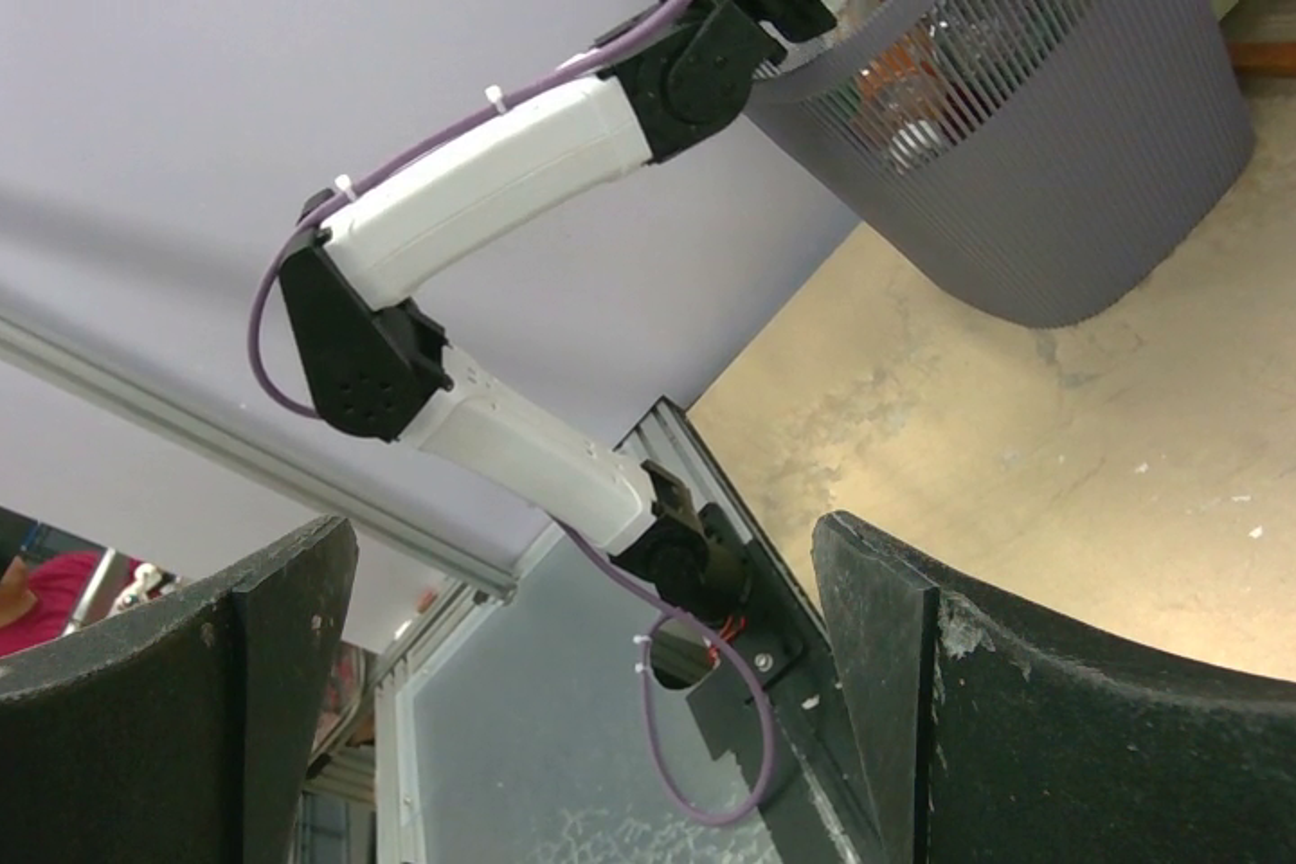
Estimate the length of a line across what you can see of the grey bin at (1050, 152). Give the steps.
Actual span ≈ 29.5 cm
Opposite edges: (800, 163), (1246, 163)
Apparent span = 1246 - 800 = 446 px
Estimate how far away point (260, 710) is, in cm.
10.6
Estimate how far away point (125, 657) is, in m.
0.08
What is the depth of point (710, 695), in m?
0.64
